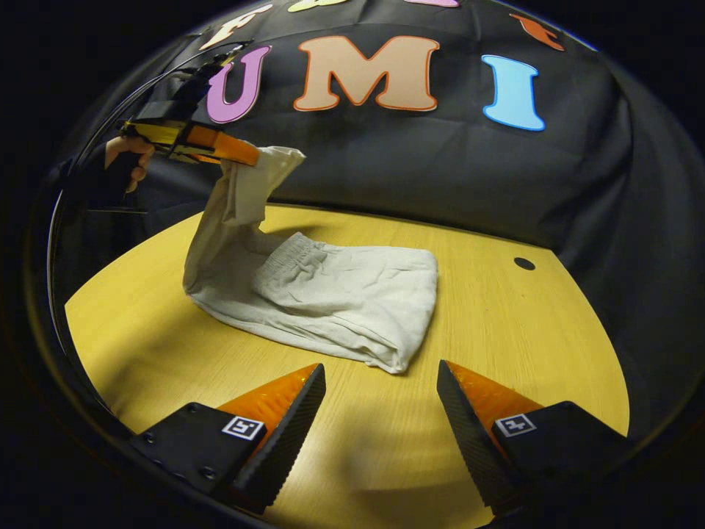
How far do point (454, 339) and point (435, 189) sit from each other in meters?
0.414

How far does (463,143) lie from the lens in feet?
1.432

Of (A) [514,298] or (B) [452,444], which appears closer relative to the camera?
(B) [452,444]

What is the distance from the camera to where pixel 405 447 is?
15.0 cm

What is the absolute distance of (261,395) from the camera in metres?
0.101

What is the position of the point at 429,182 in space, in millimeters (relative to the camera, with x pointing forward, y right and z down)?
(517, 181, -228)

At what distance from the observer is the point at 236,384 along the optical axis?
0.684ft

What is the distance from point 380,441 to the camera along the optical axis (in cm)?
15.8

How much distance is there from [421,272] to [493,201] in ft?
1.116

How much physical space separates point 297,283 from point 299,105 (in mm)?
535

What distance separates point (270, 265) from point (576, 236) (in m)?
0.729

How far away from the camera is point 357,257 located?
39.4cm

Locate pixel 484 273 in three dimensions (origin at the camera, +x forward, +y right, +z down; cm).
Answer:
(39.3, 24.8, 1.9)

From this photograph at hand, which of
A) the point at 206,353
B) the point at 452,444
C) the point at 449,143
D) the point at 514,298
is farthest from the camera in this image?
the point at 449,143

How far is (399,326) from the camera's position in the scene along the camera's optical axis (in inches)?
9.40

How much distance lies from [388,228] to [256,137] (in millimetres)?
502

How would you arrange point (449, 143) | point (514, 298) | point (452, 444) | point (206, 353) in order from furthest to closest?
1. point (449, 143)
2. point (514, 298)
3. point (206, 353)
4. point (452, 444)

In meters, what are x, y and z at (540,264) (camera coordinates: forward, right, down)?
(0.418, 0.435, -0.002)

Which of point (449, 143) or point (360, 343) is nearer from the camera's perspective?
point (360, 343)

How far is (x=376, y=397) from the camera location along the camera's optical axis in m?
0.204

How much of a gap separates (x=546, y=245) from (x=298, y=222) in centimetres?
67.5

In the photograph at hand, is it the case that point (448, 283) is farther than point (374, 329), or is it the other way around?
point (448, 283)

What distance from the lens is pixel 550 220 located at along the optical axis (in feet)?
1.436
